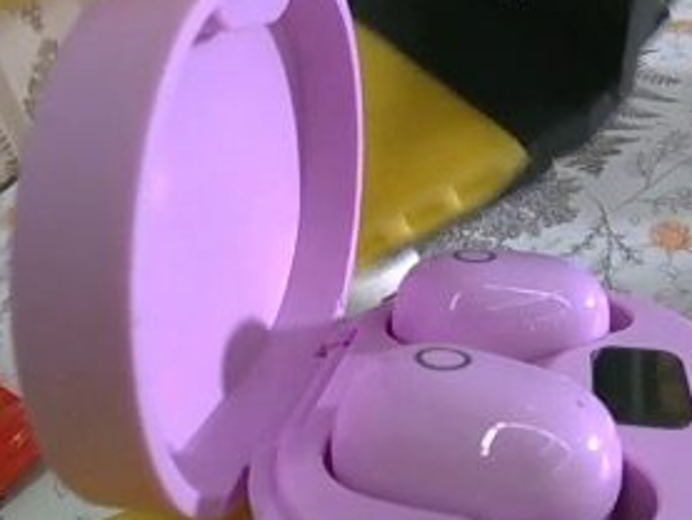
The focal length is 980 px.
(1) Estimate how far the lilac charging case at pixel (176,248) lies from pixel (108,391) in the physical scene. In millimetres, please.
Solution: 24 millimetres
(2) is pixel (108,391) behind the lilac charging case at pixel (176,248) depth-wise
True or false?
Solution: false
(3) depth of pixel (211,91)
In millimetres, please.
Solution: 84 millimetres
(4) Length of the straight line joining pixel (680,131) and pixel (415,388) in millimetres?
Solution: 451 millimetres
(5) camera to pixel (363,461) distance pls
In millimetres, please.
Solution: 68 millimetres
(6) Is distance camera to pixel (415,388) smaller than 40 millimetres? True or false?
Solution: false
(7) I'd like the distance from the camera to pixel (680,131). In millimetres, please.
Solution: 482 millimetres
